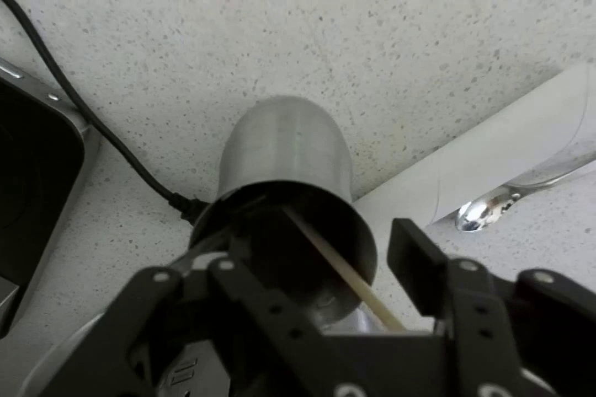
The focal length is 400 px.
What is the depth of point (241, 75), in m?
0.294
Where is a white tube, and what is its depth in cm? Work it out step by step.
Position in the image: (503, 143)
Opposite edges: (466, 132), (500, 185)
Apparent size = √((500 − 466)² + (185 − 132)²) = 63 px
Actual size ≈ 4.2 cm
Distance = focal length × actual size / apparent size = 400 × 4.2 / 63 = 26.7 cm
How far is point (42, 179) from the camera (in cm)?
30.8
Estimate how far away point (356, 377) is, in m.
0.073
